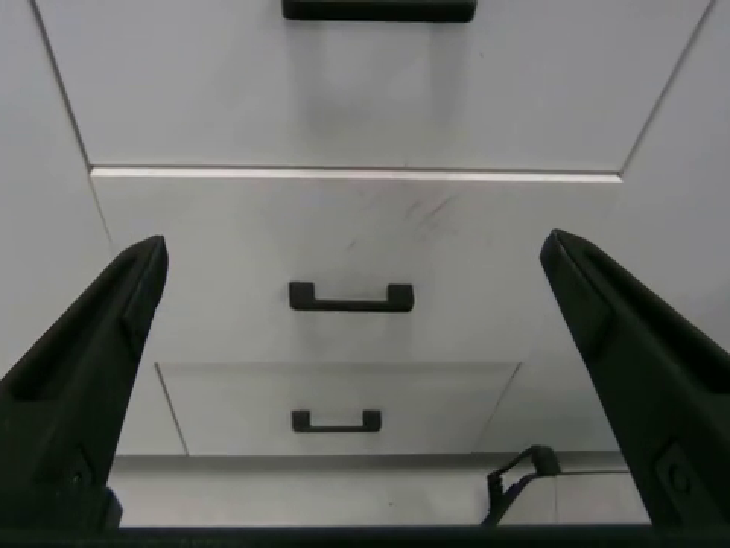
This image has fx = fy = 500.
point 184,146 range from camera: 11.8 in
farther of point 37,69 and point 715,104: Point 715,104
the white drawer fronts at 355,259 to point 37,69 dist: 9.2 in
